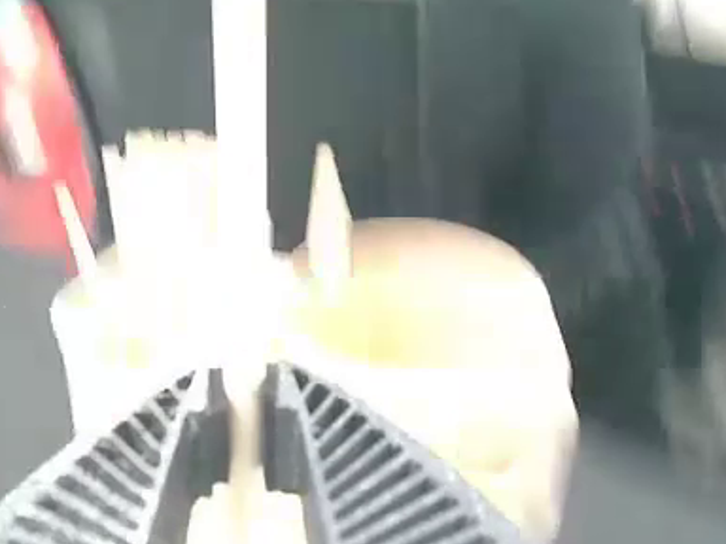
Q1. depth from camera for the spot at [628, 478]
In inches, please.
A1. 17.0 in.

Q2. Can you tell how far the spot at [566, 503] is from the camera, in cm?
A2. 41.3 cm.

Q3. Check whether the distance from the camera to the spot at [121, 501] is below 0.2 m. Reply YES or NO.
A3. YES.

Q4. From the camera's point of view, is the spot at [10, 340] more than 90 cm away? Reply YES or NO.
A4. NO.

